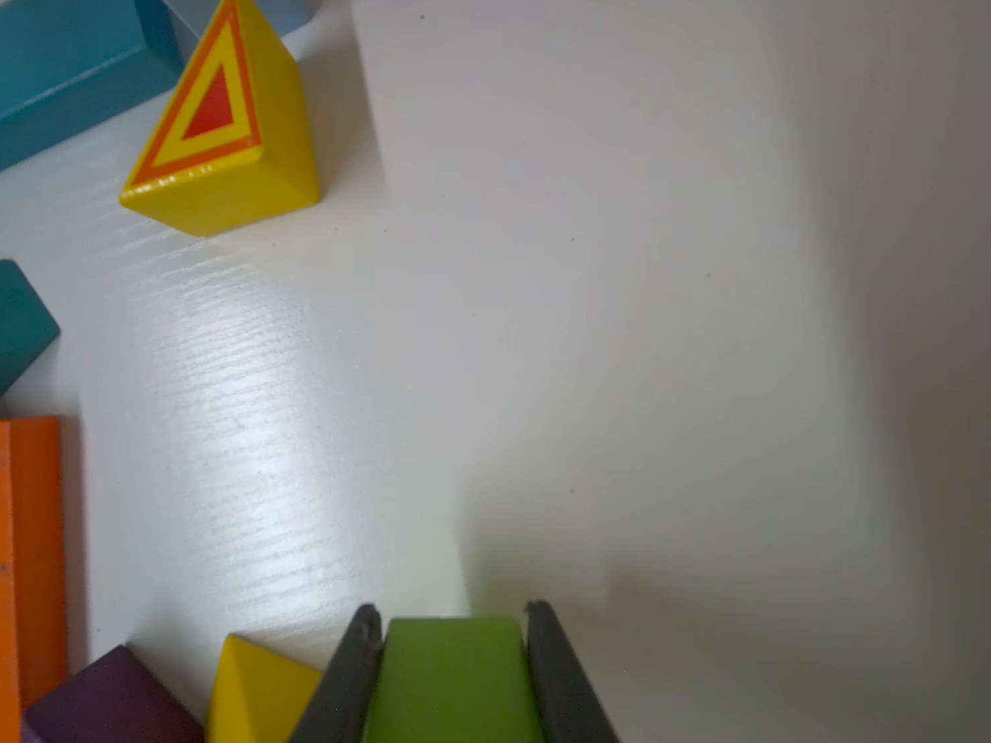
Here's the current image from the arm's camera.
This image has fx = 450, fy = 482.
left or right from the jaws to the yellow block located at column 223, row 170: left
the green cube located at column 453, row 721 z distance from camera (cm): 7
tool tip to the yellow block located at column 223, row 170 along axis (cm): 5
